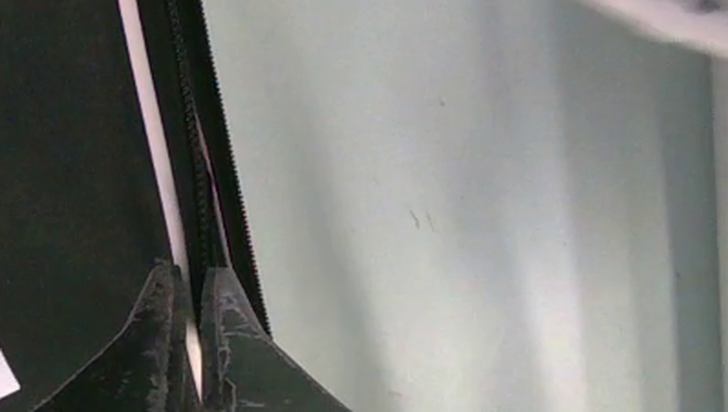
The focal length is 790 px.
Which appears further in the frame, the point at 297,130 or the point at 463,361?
the point at 463,361

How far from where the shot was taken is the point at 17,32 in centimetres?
19.1

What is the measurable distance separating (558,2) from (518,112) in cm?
3.8

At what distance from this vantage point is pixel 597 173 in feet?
0.947

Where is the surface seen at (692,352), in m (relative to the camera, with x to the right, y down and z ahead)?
(0.117, 0.053, 0.316)

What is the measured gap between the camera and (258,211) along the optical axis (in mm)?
250

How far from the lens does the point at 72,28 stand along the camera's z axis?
0.634ft

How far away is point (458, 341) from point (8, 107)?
0.169 m

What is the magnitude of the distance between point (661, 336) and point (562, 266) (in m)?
0.050

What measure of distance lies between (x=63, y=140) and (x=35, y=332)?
2.17 inches

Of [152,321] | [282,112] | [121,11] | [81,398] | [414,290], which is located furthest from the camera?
[414,290]

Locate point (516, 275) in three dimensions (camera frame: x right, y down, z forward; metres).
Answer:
(0.050, 0.024, 0.286)

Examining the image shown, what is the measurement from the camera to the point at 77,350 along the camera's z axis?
0.210 metres

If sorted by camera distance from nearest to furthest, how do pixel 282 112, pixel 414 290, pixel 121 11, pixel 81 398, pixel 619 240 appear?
pixel 81 398
pixel 121 11
pixel 282 112
pixel 414 290
pixel 619 240

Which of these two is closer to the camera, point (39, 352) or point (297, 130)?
point (39, 352)

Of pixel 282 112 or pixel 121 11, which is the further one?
pixel 282 112

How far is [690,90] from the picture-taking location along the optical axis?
0.295 meters

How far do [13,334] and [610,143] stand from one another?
205mm

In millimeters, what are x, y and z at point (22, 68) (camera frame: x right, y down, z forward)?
(-89, -36, 193)

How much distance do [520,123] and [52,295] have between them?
162 millimetres

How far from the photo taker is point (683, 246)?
30.6cm

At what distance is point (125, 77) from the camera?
198 mm

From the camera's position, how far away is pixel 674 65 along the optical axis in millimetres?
291
